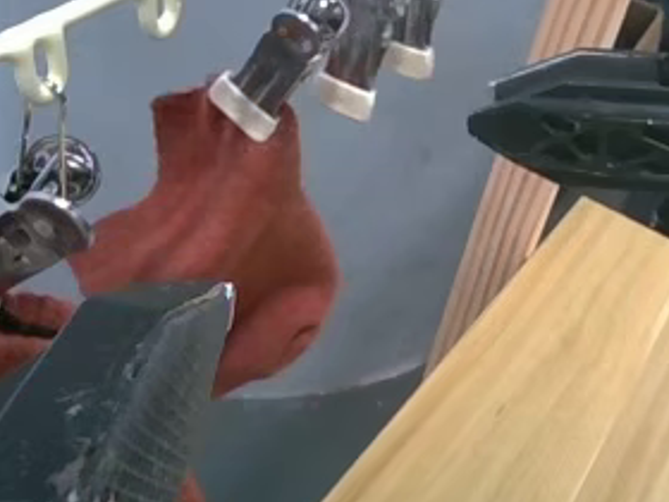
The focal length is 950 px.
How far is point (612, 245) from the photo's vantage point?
65.3 centimetres

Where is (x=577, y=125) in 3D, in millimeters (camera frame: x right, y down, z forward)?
(63, -32, 242)

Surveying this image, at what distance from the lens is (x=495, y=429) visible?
497 millimetres

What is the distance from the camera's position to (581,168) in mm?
249

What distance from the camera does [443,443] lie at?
489 mm

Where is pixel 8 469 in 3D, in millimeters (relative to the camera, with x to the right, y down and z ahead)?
(-23, 16, 69)

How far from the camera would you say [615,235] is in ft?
2.179

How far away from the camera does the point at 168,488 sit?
8.8cm

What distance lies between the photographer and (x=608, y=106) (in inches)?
9.44

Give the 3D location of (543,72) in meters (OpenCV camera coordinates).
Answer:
(0.056, -0.048, 0.253)

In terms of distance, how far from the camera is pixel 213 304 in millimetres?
102

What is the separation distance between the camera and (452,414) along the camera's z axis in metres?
0.508
